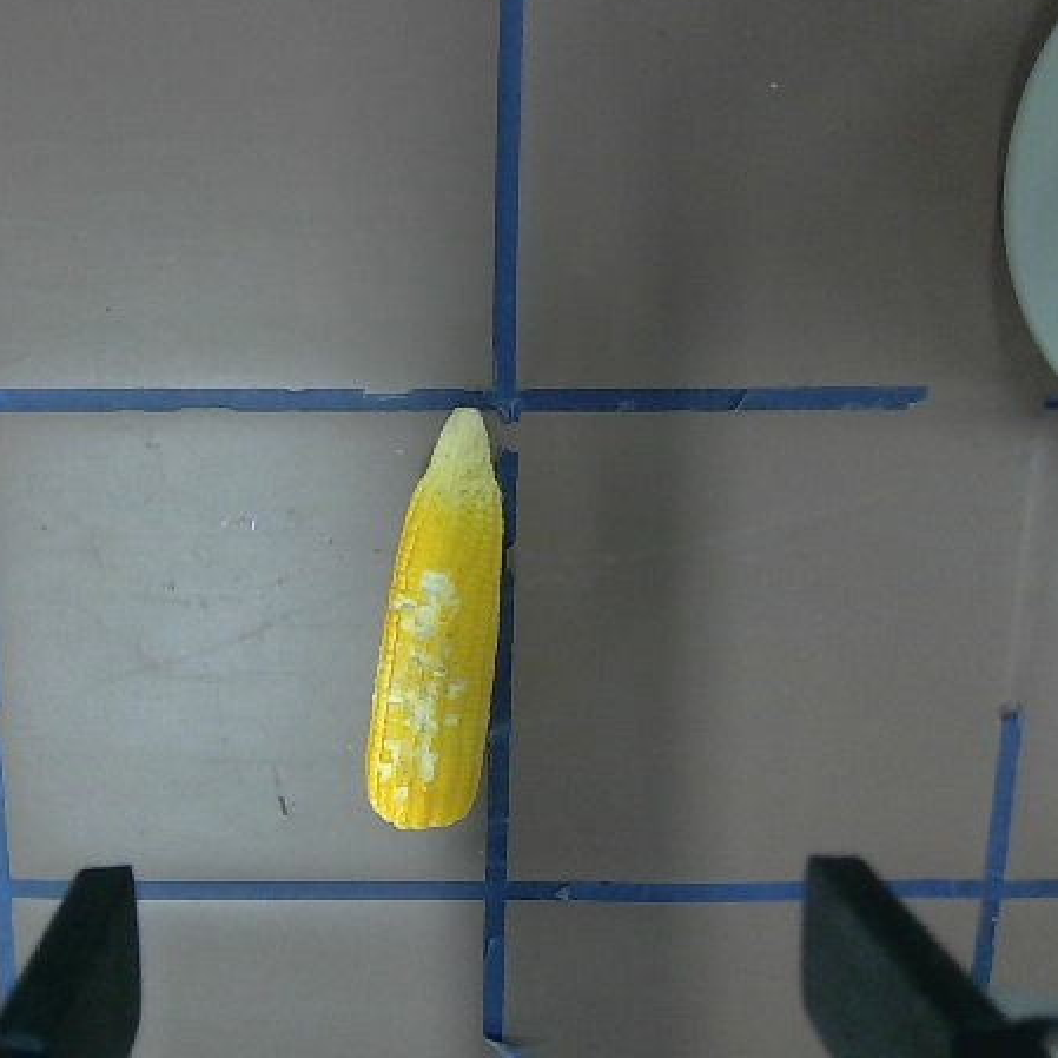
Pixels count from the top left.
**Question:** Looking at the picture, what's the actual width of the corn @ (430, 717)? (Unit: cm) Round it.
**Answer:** 4

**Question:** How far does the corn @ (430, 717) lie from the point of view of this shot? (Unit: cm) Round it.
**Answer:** 45

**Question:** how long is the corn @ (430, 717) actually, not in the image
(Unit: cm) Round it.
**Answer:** 18

